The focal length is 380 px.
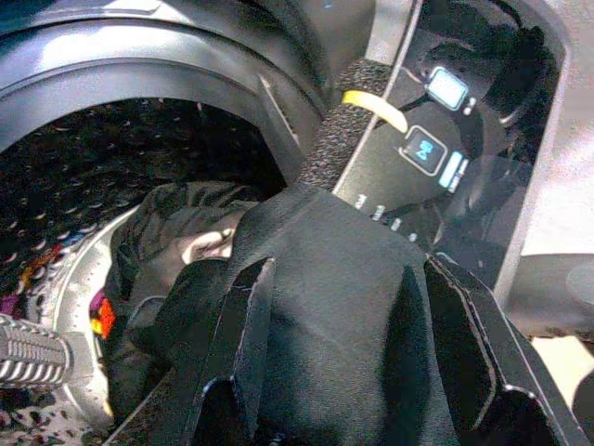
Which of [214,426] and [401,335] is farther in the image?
[401,335]

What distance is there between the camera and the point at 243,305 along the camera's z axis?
0.274 feet

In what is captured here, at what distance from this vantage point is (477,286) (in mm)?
87

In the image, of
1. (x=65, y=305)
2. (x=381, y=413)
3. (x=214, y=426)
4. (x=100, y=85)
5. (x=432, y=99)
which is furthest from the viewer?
(x=65, y=305)

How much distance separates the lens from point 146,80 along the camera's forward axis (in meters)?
0.338

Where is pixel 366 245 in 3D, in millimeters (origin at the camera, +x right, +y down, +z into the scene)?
(24, 9, 135)

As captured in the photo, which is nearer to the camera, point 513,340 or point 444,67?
point 513,340

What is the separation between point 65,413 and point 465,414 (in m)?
0.572

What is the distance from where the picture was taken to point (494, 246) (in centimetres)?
15.4

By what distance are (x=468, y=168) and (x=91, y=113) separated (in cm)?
31.8

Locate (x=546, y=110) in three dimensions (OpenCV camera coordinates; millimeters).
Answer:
(120, -54, 181)

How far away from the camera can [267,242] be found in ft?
0.397

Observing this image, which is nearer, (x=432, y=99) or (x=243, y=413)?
(x=243, y=413)

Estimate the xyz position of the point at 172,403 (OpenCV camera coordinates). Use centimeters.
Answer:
(-2.2, 3.2, 6.5)

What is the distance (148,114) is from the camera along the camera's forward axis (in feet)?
1.207

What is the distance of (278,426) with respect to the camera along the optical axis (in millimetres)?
106

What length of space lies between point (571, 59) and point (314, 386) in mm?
204

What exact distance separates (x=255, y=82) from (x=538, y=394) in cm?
34.9

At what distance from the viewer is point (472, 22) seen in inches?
7.50

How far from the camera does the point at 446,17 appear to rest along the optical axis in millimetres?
187

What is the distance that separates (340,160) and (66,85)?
0.272 m

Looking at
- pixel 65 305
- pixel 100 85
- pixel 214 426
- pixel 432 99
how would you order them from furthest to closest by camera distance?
pixel 65 305
pixel 100 85
pixel 432 99
pixel 214 426

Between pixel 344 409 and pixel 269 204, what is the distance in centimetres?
6.9
